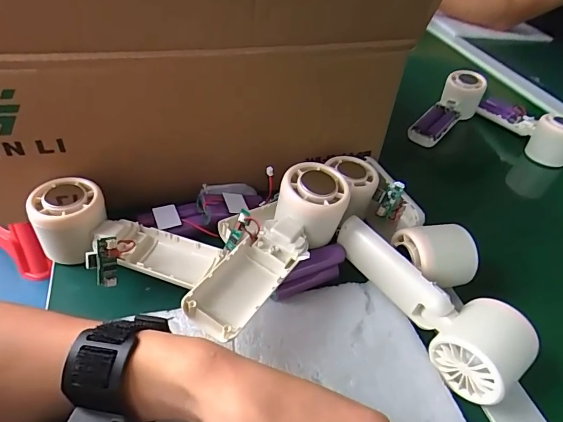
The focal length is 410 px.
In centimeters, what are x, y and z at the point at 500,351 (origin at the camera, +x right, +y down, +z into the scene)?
(15.0, 9.6, 28.1)

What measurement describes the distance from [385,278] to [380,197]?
0.093 metres

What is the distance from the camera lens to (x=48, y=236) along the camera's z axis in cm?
32.5

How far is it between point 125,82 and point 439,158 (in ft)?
1.758

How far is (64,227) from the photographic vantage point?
0.319m

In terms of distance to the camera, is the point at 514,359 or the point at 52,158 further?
the point at 52,158

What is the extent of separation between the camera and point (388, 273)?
336mm

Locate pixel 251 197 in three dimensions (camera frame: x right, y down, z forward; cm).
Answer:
(-3.0, -1.4, 41.8)

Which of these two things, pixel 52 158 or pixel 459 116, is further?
pixel 459 116

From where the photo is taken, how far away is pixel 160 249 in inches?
13.71

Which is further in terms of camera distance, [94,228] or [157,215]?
[157,215]

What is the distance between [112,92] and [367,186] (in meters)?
0.235

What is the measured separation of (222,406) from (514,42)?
3.705ft

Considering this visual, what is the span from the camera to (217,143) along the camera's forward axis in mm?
393

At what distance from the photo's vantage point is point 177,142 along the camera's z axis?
372 mm

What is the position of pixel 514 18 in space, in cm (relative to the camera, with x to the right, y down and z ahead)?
(56.3, -46.5, 99.4)

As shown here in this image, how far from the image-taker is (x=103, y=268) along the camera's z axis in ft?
1.031

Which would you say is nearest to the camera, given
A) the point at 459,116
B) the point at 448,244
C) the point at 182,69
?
the point at 182,69

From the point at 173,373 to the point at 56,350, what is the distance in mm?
76

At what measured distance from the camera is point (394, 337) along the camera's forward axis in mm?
321

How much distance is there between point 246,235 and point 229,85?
0.129 metres

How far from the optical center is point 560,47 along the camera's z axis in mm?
1068

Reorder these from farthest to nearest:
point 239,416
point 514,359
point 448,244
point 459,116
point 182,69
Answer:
point 459,116 > point 448,244 > point 182,69 > point 514,359 > point 239,416
